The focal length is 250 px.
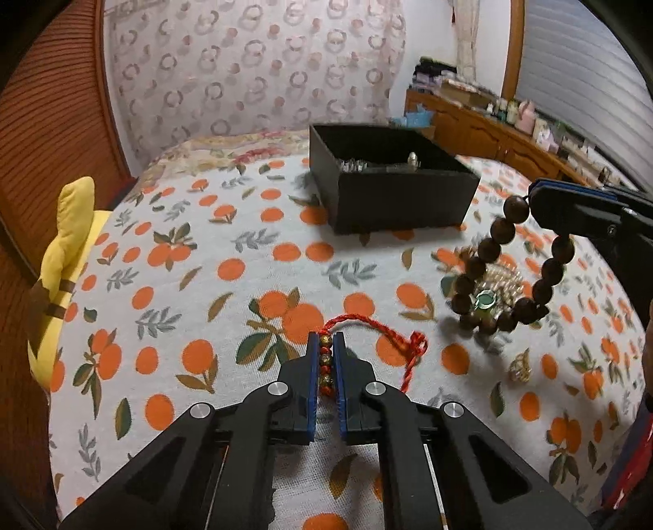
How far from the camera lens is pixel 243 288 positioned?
160mm

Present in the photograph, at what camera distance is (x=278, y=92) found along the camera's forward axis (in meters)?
1.511

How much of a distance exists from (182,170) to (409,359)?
1063 millimetres

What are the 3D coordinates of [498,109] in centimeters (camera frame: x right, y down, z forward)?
(125.7, -123.2, 119.6)

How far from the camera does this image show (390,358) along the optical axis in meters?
0.132

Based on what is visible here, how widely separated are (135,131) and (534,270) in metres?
2.344

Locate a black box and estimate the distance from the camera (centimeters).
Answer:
[387,191], 17.0 centimeters

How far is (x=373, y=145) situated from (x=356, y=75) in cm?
194.2

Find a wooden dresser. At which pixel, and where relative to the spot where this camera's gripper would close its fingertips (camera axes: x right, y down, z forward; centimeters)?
(490, 131), offset (102.0, -94.4, 98.4)

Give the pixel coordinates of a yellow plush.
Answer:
(61, 261)

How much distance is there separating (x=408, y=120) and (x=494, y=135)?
0.663 meters

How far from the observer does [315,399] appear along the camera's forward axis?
0.078 m

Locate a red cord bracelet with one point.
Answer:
(382, 326)

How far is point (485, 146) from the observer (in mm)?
1200

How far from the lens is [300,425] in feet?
0.222

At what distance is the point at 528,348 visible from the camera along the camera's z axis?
13.2cm

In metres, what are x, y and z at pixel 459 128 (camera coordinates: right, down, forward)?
(0.930, -1.045, 1.346)

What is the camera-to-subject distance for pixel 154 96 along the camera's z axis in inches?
45.87

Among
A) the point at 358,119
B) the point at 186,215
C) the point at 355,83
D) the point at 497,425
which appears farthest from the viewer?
the point at 358,119

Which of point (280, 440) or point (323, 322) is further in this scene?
point (323, 322)

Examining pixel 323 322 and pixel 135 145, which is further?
pixel 135 145
